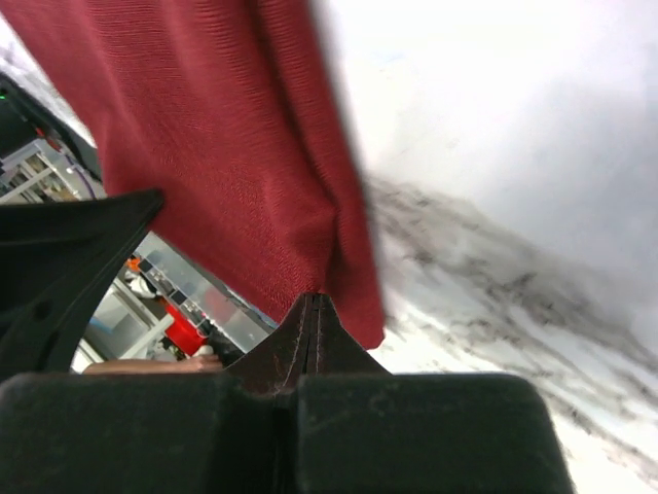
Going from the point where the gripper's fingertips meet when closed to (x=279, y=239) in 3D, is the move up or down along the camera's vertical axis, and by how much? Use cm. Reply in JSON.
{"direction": "up", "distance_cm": 2.3}

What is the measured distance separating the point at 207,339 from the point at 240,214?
3.388 feet

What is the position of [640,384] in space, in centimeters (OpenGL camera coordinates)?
(7.9, -3.5, -10.2)

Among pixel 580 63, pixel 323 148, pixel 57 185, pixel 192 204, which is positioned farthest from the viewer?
pixel 57 185

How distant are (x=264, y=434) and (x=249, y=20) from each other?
0.099 metres

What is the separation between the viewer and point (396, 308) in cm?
17.3

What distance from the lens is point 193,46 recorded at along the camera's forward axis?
11.5 centimetres

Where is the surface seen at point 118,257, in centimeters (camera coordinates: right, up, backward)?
(-11.2, -0.5, -21.2)

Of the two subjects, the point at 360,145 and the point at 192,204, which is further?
the point at 192,204

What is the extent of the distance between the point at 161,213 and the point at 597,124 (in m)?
0.224

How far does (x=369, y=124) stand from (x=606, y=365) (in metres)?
0.089

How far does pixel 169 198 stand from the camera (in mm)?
223

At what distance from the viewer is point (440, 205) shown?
106mm

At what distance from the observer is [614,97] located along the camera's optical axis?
61 millimetres

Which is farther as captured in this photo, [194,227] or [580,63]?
[194,227]

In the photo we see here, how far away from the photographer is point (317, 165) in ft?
0.414

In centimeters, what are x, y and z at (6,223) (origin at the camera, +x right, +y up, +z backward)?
(-16.4, 1.3, -20.2)

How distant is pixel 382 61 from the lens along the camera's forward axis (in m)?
0.086

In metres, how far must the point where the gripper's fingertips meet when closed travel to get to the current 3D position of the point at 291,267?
0.021

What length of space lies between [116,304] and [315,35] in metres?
2.390

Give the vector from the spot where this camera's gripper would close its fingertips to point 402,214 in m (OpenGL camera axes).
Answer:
(0.027, 0.030, 0.028)

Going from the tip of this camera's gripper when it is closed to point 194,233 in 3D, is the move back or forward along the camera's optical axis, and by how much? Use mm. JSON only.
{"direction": "forward", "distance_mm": 77}

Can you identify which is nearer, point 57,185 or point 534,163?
point 534,163

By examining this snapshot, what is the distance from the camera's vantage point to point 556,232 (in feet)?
0.283

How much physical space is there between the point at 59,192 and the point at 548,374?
279.5cm

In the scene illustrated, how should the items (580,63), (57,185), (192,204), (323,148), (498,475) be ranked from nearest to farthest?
1. (498,475)
2. (580,63)
3. (323,148)
4. (192,204)
5. (57,185)

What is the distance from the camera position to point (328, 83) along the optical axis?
0.335 ft
